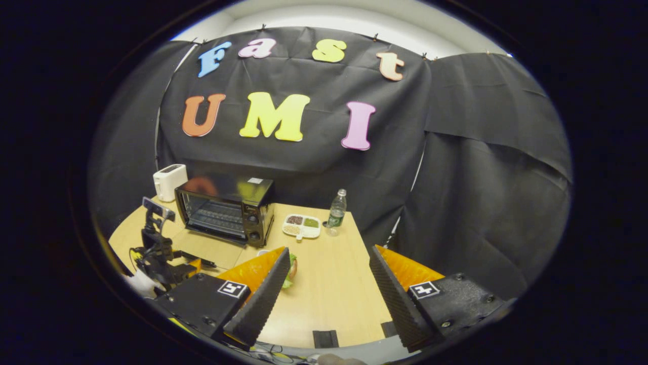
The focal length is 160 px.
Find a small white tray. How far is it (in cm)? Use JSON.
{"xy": [295, 228], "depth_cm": 66.9}
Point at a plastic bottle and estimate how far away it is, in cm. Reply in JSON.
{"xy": [338, 206], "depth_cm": 64.3}
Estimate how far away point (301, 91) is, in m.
0.759
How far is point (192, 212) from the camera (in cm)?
47.1
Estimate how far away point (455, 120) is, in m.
0.589
